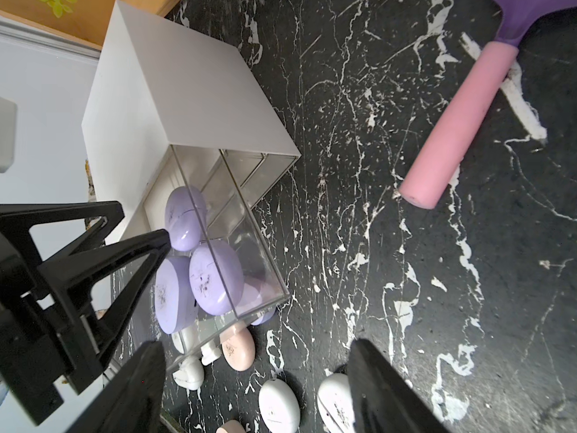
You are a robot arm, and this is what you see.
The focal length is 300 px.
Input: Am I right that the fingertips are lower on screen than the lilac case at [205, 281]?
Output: yes
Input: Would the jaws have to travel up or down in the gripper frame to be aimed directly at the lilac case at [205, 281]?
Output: down
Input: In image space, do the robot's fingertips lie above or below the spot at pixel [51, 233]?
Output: below
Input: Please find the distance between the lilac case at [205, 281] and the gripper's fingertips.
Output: approx. 11.9cm
